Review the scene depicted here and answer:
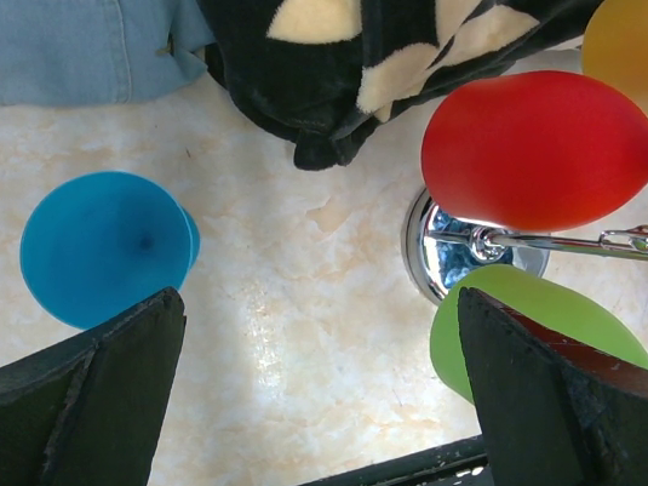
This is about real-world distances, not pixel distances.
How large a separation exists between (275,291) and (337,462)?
0.17m

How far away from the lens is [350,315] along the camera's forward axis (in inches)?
17.40

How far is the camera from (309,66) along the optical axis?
307 millimetres

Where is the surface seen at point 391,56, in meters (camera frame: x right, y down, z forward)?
(0.042, -0.114, 0.290)

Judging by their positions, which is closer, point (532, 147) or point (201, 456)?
point (532, 147)

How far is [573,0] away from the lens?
1.081 ft

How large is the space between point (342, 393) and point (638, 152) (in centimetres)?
32.5

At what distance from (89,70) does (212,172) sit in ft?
0.40

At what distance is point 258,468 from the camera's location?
42.9 centimetres

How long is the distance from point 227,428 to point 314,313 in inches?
5.06

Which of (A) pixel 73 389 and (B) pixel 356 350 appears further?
(B) pixel 356 350

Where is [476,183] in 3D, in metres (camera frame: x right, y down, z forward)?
(0.074, -0.029, 0.229)

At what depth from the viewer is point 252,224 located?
1.371 feet

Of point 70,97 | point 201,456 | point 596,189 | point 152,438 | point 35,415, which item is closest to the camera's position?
point 35,415

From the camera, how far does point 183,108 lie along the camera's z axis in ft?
1.31

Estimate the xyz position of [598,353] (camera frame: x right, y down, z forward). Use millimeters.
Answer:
(55, 22, 95)

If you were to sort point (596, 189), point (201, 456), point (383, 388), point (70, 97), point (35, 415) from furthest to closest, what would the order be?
point (383, 388), point (201, 456), point (70, 97), point (596, 189), point (35, 415)

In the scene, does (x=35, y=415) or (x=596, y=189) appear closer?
(x=35, y=415)

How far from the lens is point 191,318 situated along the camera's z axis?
0.41 meters

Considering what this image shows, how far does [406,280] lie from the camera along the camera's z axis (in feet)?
1.48

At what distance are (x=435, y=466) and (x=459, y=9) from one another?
1.343 ft

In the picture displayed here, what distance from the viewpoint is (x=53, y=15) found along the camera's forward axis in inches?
13.58

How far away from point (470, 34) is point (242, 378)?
33.1 centimetres
